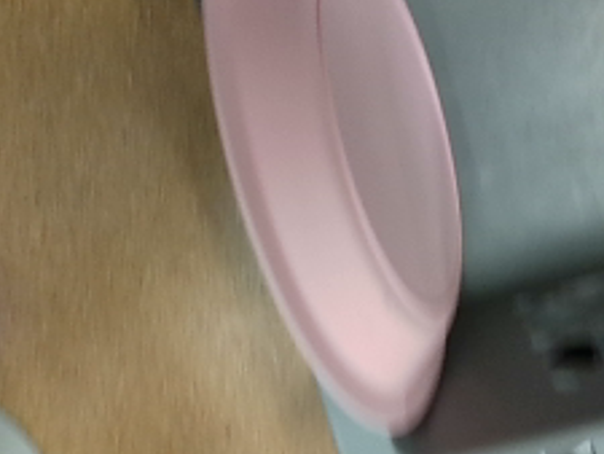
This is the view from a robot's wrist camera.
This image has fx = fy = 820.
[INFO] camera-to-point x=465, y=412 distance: 25.3 cm
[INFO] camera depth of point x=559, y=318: 29.8 cm
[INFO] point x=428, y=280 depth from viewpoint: 23.8 cm
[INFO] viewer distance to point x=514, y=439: 23.1 cm
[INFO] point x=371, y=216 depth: 20.6 cm
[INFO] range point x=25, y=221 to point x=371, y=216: 24.2 cm
